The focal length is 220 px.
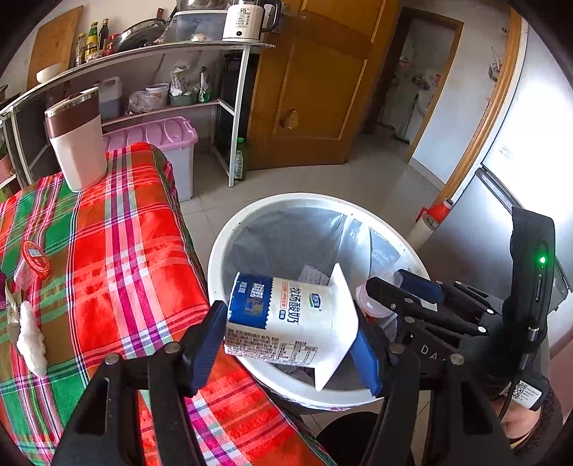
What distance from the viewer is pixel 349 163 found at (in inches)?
62.69

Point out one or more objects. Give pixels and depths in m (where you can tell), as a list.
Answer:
- white trash bin (272,204): 0.250 m
- white crumpled tissue (30,337)
- brown-topped jug (76,140)
- red lid (35,254)
- pink storage box (161,132): 0.737 m

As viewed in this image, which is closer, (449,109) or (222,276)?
(222,276)

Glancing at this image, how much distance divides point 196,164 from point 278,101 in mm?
581

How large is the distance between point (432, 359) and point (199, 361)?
9.2 centimetres

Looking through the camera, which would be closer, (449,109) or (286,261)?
(286,261)

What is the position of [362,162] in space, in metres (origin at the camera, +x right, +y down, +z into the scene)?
(0.667, -0.705, 1.674)

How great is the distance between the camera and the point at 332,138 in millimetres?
1292

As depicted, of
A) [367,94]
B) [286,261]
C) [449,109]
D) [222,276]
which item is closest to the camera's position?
[222,276]

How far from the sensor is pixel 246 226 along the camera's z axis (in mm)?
228

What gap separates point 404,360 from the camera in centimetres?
6.5

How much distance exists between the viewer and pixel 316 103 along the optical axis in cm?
103.9

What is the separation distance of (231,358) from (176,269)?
0.09 metres

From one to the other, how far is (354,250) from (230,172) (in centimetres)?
88.9

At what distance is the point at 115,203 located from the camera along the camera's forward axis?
20.3 centimetres

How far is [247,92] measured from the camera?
2.903ft

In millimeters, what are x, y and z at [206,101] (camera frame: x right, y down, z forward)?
(-392, -736, 894)

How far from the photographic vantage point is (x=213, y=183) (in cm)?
106.8
